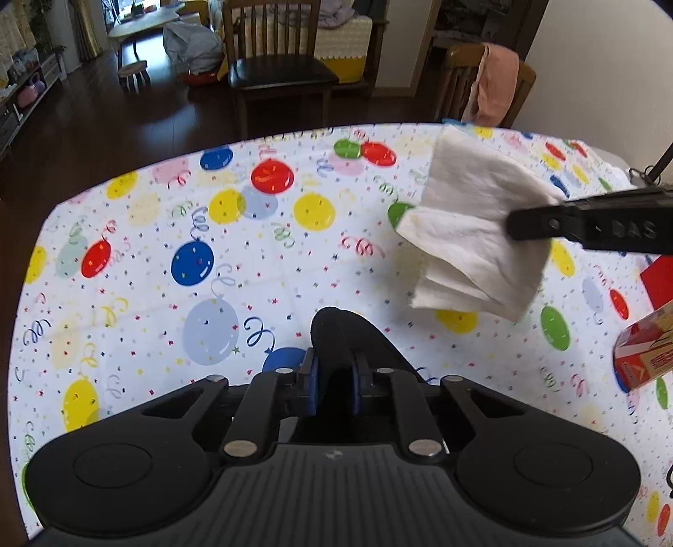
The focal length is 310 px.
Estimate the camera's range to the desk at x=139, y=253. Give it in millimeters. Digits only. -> 243
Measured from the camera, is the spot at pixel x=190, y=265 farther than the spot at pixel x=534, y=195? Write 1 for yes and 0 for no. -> 1
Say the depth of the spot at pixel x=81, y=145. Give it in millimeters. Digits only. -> 1414
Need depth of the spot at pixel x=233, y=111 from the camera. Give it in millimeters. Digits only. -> 1563
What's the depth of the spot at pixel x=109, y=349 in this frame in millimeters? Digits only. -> 198
